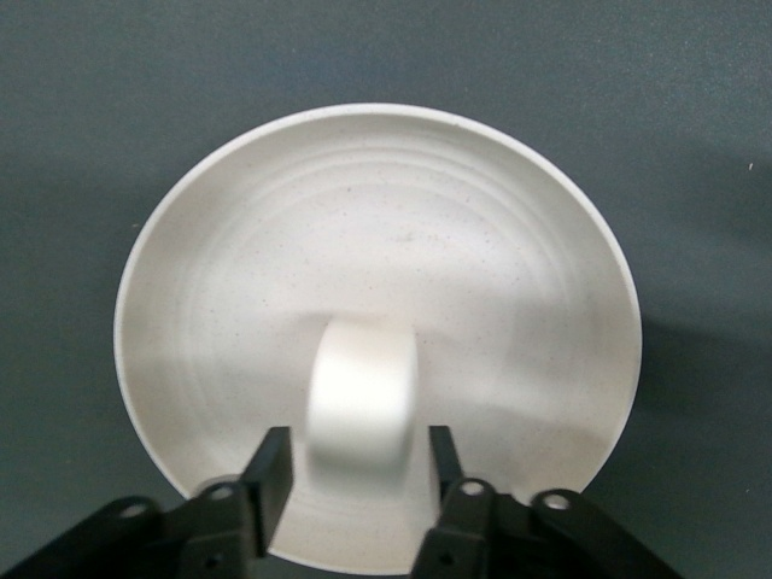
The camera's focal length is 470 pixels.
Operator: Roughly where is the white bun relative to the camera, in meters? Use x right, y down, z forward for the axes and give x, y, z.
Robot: (-0.009, 0.032, 0.158)
